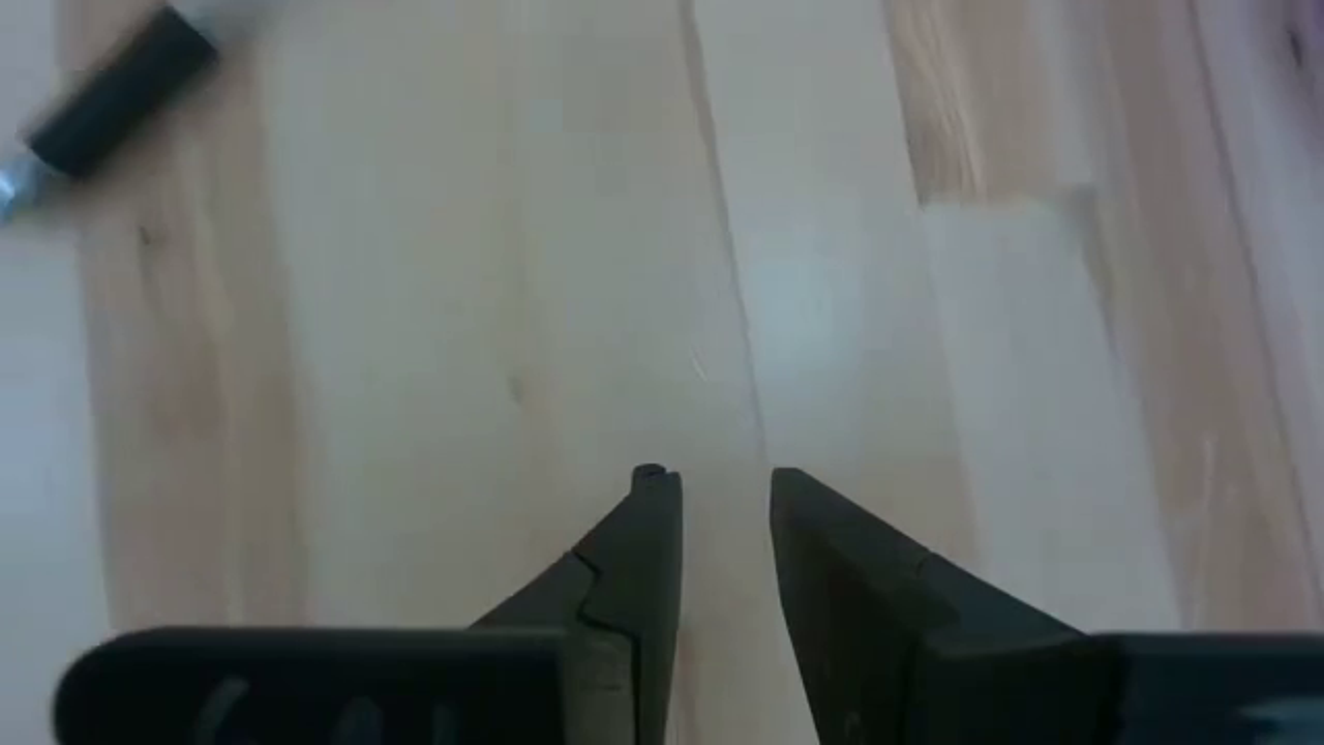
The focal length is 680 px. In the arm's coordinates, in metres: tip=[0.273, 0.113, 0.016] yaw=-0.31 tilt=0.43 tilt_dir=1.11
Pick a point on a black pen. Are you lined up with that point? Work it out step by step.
Black pen: at (168, 50)
Going straight down, the gripper lands at: (704, 475)
Gap right in the image ≈ -0.109 m
Gap up in the image ≈ 0.086 m
Image right, in the arm's axes = (cos(yaw), sin(yaw)) = (cos(-0.31), sin(-0.31)) = (0.952, -0.305)
Image up, in the arm's axes = (-sin(yaw), cos(yaw)) = (0.305, 0.952)
Move = gap right × image right + gap up × image up = -0.109 × (0.952, -0.305) + 0.086 × (0.305, 0.952) = (-0.078, 0.115) m
Target = tip + move = (0.273, 0.113) + (-0.078, 0.115) = (0.195, 0.228) m
Length of the move = √((-0.078)² + 0.115²) = 0.139 m
Lined up (within 0.02 m)? 0.139 ≥ 0.02, so no
